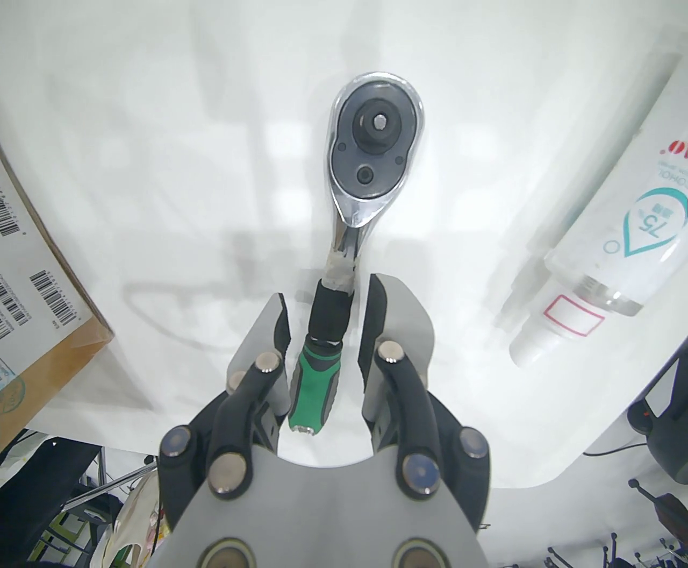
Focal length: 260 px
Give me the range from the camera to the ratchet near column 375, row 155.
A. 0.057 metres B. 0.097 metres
B

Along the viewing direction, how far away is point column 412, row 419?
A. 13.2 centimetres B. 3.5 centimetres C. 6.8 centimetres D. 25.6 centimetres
C

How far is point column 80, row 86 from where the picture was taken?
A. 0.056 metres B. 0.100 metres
B

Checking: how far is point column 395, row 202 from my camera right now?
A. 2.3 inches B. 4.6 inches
B

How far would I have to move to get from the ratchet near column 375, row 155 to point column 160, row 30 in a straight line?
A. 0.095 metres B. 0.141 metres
A

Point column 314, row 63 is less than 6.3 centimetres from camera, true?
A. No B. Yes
A

